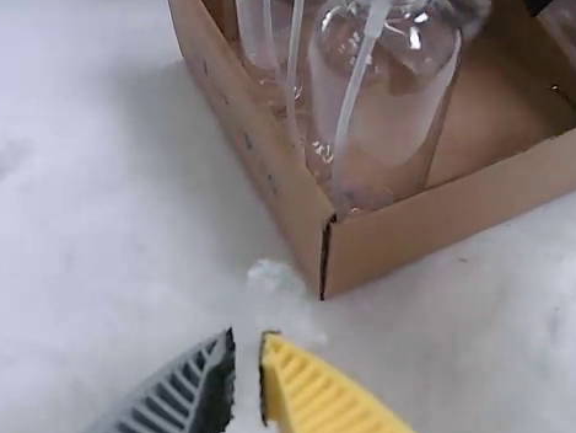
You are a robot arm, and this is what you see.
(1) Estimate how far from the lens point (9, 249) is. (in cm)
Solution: About 21.8 centimetres
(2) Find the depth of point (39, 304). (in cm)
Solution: About 20.4 centimetres
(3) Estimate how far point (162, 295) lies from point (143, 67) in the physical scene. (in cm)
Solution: About 13.2 centimetres
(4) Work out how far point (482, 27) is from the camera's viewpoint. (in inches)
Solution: About 11.1 inches
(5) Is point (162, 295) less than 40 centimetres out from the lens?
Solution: Yep
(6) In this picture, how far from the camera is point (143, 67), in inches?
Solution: About 11.1 inches
